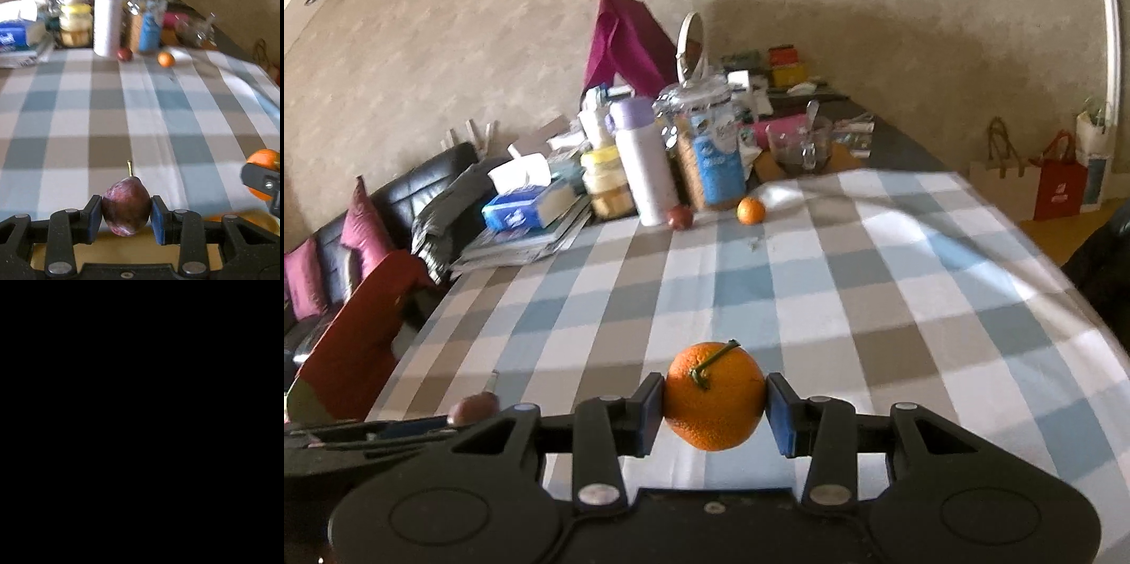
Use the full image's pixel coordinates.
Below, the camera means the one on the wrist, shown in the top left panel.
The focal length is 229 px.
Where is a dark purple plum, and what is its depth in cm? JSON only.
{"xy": [125, 206], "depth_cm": 13.0}
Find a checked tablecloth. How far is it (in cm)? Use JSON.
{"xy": [95, 119], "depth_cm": 37.0}
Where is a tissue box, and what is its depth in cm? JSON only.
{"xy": [10, 33], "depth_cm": 48.2}
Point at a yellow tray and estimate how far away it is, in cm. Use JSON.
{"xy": [276, 224], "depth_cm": 23.9}
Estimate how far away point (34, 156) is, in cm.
30.8
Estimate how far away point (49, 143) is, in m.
0.327
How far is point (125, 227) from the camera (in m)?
0.131
